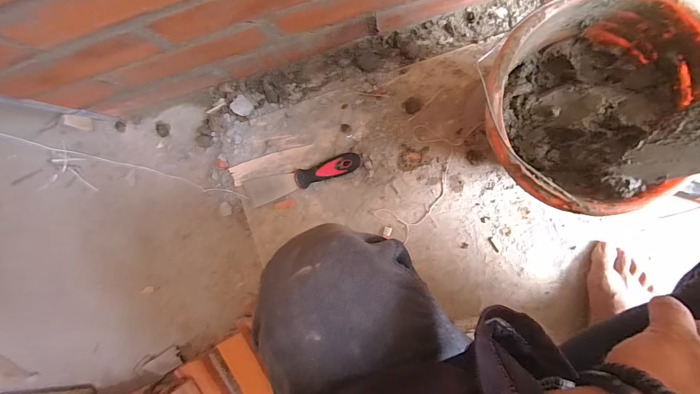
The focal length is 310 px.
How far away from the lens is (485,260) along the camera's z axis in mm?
515

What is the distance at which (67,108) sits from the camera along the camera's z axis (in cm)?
48.7

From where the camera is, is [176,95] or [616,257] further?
[176,95]

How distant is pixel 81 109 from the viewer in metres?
0.495

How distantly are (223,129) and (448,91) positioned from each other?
37.8 centimetres

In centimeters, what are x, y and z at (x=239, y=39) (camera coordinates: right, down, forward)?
(-14.6, -20.7, 41.1)

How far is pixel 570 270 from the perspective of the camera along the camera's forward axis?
0.500m

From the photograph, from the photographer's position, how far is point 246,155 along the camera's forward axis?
0.531 meters

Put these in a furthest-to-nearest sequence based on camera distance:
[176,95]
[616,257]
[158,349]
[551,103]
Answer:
[158,349], [176,95], [616,257], [551,103]

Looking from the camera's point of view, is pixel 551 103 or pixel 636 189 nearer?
pixel 636 189

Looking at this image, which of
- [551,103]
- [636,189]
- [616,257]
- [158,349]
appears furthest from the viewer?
[158,349]

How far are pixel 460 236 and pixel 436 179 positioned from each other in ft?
0.334

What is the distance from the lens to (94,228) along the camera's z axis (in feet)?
2.043

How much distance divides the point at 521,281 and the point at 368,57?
0.444 m

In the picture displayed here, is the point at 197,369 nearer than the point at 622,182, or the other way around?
the point at 622,182

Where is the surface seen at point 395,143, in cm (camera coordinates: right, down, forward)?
(7.4, -8.8, 51.1)

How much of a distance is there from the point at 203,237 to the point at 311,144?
261 mm

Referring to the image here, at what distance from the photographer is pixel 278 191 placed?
0.523 meters

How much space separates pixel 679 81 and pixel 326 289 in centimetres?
46.4

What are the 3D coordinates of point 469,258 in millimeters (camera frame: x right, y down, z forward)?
(198, 102, 517)

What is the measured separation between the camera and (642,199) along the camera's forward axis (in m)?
0.341

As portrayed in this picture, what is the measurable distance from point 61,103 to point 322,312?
1.715 feet

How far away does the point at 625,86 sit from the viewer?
38.5 centimetres
